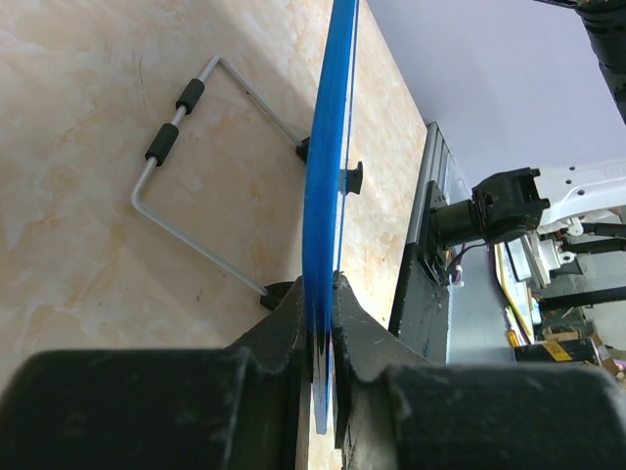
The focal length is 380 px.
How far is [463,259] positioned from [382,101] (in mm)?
316

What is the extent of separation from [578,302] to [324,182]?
3951 mm

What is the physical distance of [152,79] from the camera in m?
0.229

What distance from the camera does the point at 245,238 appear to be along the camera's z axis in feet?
0.856

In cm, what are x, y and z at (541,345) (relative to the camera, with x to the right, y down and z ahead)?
(46.9, 23.0, 79.4)

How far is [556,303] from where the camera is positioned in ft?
11.186

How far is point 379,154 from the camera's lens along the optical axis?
1.656ft

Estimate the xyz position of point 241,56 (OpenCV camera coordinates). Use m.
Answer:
(-0.063, -0.146, 0.309)

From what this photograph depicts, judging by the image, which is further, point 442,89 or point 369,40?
point 442,89

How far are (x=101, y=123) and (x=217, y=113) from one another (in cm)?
9.0

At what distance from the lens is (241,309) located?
0.240 metres

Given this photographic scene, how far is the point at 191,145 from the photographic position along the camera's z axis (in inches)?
9.53

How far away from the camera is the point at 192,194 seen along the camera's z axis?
23.3cm

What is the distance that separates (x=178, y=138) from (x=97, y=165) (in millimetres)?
58

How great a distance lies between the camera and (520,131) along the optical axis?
752 millimetres

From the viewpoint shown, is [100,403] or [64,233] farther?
[64,233]

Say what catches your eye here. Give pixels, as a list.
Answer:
- wire stand [162,144]

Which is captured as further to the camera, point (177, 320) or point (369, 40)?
point (369, 40)
